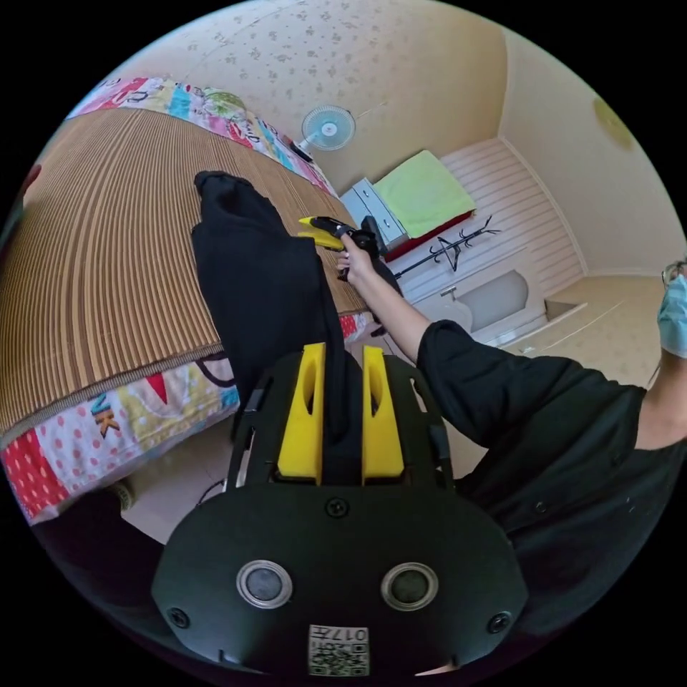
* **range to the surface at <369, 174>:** 72 inches
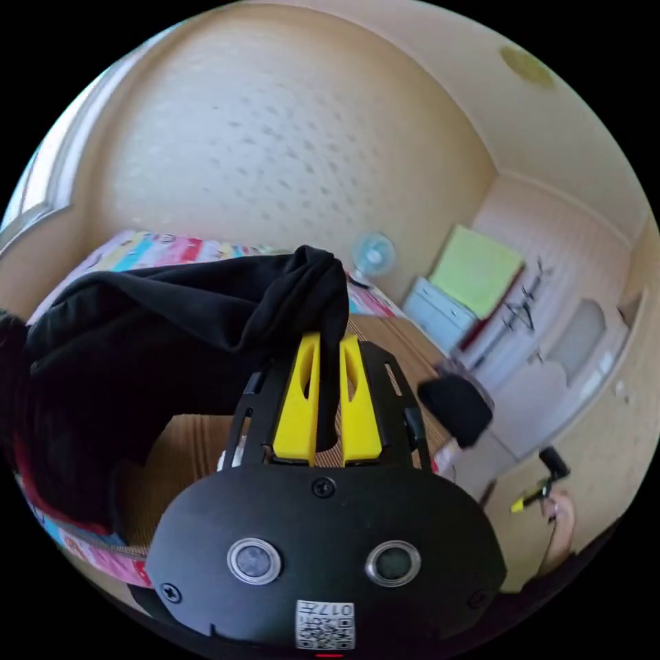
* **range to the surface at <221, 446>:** 13 inches
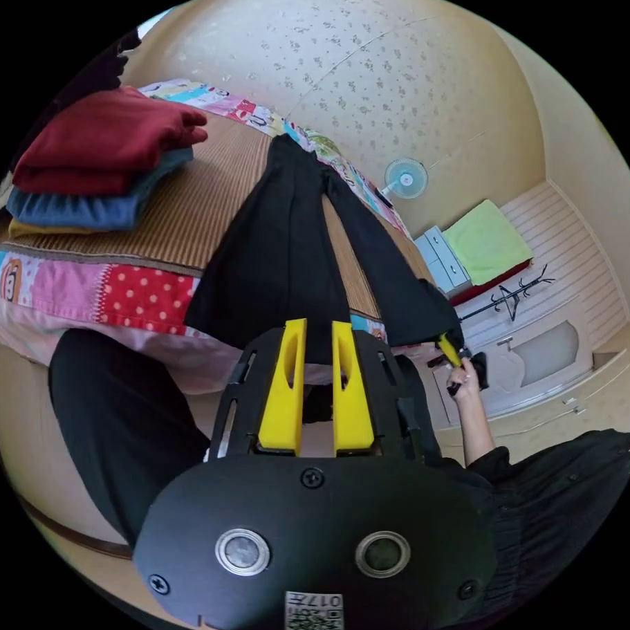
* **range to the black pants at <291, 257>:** 14 inches
